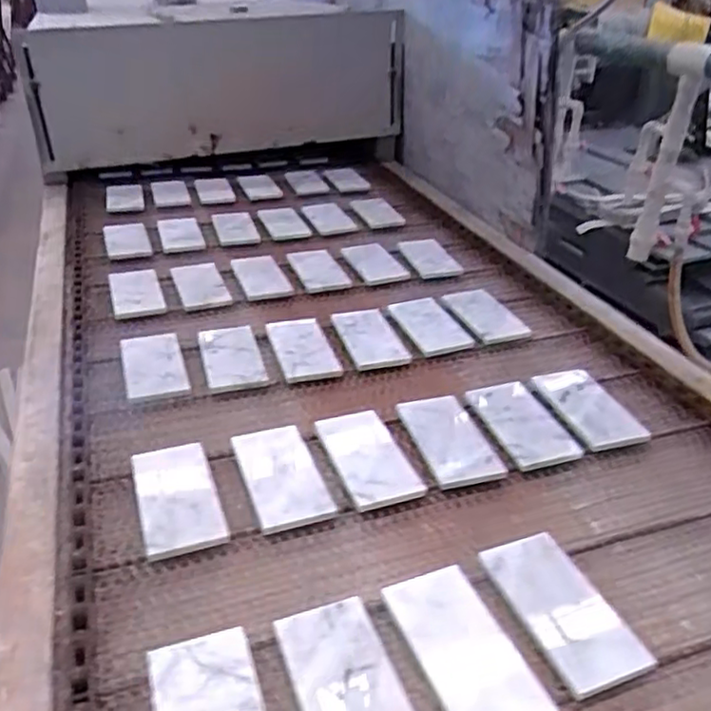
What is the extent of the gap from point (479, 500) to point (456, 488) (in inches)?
1.18

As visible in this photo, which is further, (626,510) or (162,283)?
(162,283)

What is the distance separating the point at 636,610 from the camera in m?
0.649

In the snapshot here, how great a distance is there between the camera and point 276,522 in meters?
0.719

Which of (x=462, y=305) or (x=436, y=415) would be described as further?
(x=462, y=305)

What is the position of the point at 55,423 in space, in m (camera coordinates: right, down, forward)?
(-0.390, 0.088, 0.869)

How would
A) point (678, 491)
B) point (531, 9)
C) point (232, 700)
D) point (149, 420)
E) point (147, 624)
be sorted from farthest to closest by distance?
point (531, 9)
point (149, 420)
point (678, 491)
point (147, 624)
point (232, 700)

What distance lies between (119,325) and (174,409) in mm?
283

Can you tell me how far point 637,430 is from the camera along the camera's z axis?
856 millimetres

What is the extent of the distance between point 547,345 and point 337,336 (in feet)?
1.129

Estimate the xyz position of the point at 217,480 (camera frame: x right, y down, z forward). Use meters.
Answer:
(-0.166, 0.150, 0.801)

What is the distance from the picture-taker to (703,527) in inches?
29.01

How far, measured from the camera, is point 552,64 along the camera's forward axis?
4.227 ft

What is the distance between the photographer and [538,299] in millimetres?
1250

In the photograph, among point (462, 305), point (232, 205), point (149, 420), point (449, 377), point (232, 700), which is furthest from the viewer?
point (232, 205)

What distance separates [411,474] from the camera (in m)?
0.785

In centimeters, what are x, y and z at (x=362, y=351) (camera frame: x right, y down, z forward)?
(1.1, -0.7, 105.1)

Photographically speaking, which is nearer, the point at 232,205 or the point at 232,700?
the point at 232,700

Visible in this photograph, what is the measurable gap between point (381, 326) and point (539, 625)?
608 mm

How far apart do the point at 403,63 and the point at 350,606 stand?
5.839ft

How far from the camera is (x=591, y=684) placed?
1.845ft

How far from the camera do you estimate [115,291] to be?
3.863ft

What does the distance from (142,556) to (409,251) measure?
96.1 centimetres
